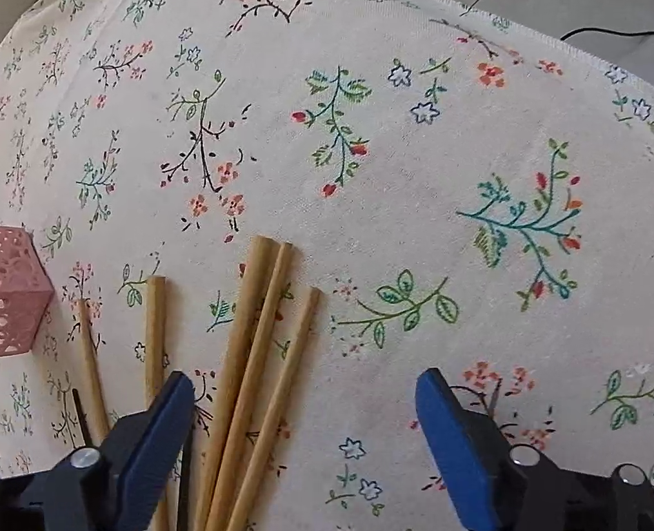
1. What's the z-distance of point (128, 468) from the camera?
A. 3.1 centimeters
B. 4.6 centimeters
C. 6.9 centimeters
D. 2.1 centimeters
C
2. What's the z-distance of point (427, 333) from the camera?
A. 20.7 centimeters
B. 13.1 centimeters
B
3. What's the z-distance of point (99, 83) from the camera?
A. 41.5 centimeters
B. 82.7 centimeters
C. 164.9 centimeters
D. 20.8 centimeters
D
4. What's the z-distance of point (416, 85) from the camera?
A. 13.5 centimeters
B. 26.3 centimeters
A
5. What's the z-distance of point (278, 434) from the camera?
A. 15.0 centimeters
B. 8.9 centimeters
A
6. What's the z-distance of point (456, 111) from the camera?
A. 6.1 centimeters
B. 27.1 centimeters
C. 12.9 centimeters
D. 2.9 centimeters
C
